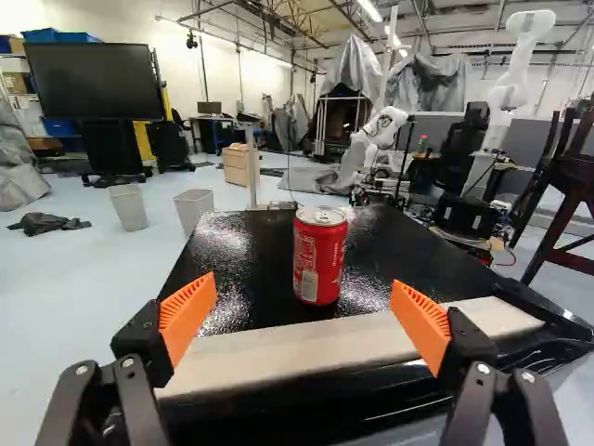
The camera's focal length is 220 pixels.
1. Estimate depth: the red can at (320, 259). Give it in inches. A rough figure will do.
It's roughly 9 in from the lens.
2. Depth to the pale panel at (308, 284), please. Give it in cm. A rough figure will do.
25 cm.
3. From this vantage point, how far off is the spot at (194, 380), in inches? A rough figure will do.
The spot at (194, 380) sits about 7 in away.
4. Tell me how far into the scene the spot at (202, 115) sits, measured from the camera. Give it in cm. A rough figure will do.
Estimated at 607 cm.
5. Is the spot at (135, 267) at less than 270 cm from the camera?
Yes.
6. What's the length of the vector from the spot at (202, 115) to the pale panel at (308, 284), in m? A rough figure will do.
Close to 7.24 m.
